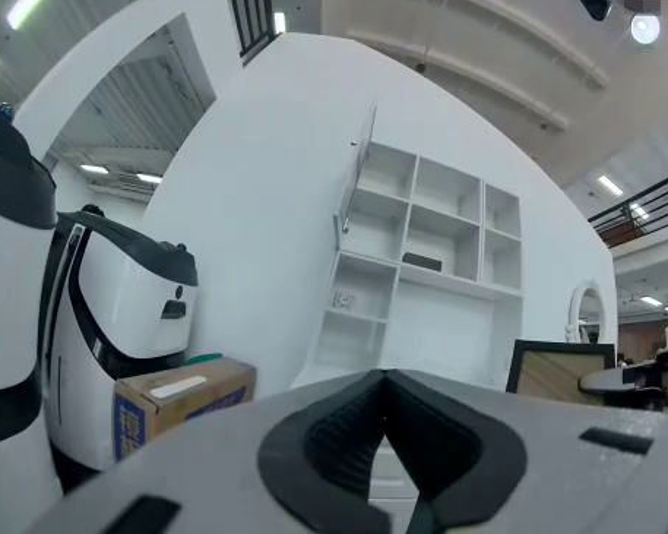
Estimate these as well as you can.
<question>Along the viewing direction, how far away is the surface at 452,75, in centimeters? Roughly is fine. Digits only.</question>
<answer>335</answer>
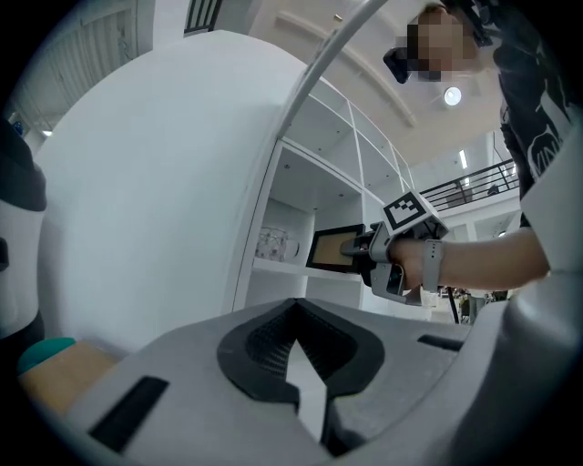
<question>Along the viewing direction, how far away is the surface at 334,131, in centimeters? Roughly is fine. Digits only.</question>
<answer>50</answer>
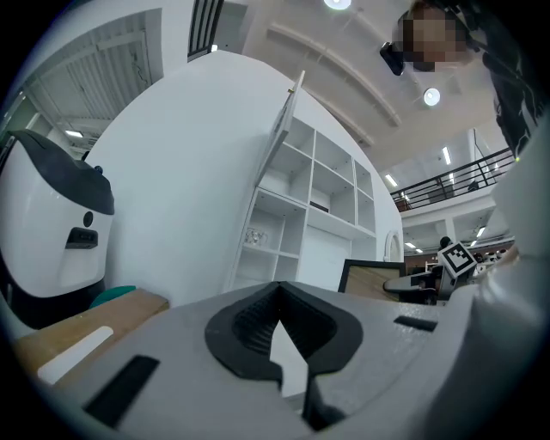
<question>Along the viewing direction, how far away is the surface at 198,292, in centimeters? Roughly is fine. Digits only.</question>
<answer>57</answer>
